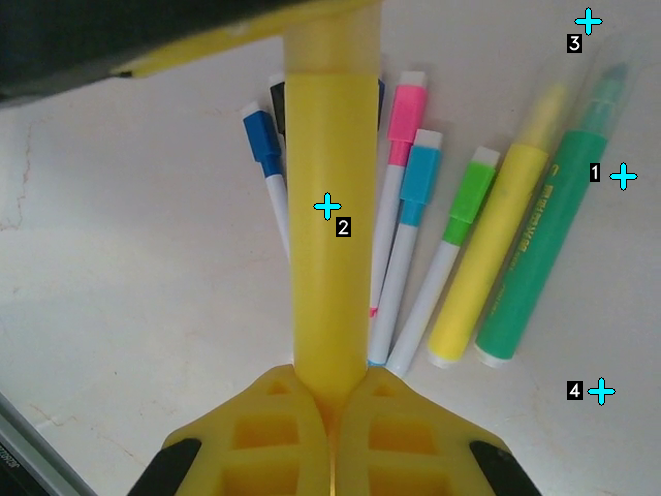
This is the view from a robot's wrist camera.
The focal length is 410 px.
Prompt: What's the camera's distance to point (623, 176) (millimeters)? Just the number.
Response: 154

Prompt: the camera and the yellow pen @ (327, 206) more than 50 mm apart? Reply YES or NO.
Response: YES

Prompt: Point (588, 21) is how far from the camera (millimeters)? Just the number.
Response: 156

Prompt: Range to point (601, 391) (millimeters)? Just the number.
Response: 160

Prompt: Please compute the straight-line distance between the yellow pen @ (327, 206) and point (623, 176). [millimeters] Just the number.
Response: 147

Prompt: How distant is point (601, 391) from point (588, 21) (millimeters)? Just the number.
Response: 145

